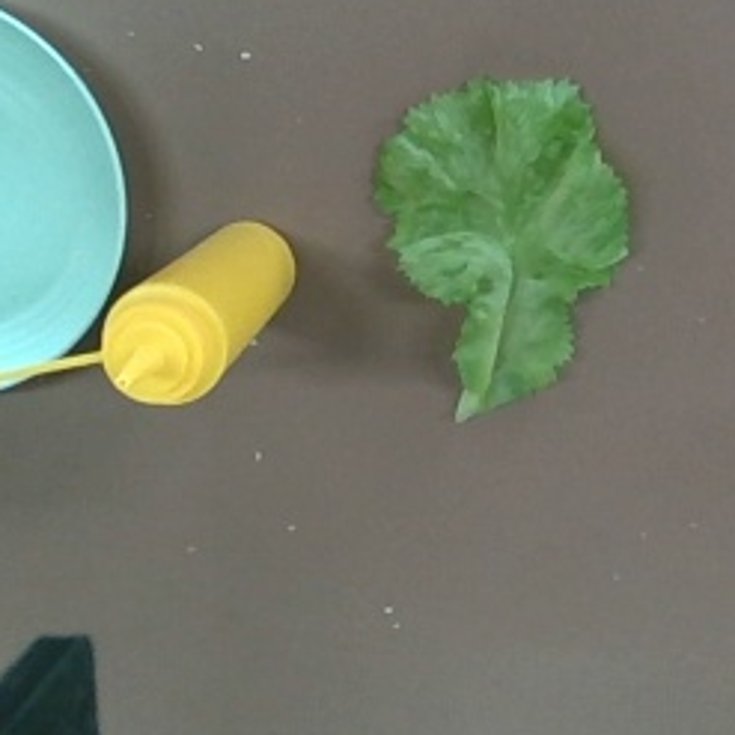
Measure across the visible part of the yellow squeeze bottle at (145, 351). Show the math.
True size ~ 4.5 cm
Opposite edges: (116, 300), (177, 405)
Size in the image = sqrt((177 - 116)**2 + (405 - 300)**2) = 121 px
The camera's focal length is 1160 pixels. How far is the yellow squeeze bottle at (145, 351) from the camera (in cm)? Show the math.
Distance = focal length * true size / size in the image = 1160 * 4.5 / 121 = 43.1 cm
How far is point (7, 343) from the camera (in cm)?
56.6
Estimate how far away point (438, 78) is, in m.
0.547
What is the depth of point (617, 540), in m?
0.592
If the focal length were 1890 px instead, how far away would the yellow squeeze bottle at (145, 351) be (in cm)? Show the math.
Distance = focal length * true size / size in the image = 1890 * 4.5 / 121 = 70.3 cm
